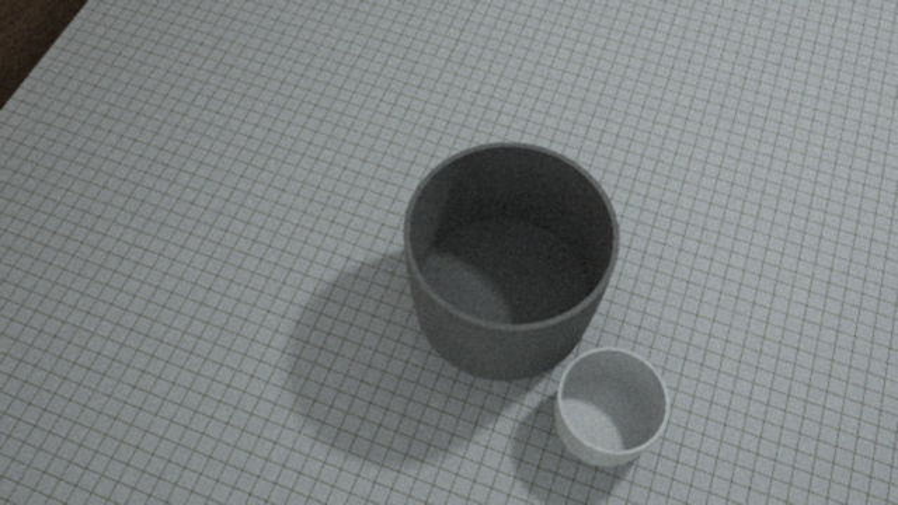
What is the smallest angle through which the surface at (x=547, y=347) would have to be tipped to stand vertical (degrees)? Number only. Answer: 2
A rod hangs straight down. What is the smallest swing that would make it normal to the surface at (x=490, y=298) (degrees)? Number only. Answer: 0
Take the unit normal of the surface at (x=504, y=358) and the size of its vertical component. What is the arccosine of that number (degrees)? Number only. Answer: 88
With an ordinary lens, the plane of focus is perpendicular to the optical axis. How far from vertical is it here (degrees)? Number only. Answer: 62
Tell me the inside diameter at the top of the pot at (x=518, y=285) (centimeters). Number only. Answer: 9.5
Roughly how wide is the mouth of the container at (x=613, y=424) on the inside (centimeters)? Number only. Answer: 4.9
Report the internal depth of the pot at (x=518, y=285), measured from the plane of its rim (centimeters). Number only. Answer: 6.6
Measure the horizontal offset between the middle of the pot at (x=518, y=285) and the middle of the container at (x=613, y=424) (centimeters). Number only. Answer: 8.3
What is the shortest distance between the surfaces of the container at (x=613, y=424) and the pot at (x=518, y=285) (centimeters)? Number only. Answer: 0.8
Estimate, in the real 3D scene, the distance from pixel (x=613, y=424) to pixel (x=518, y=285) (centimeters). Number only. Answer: 8.7
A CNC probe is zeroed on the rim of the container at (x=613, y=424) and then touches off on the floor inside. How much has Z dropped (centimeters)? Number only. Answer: 3.0
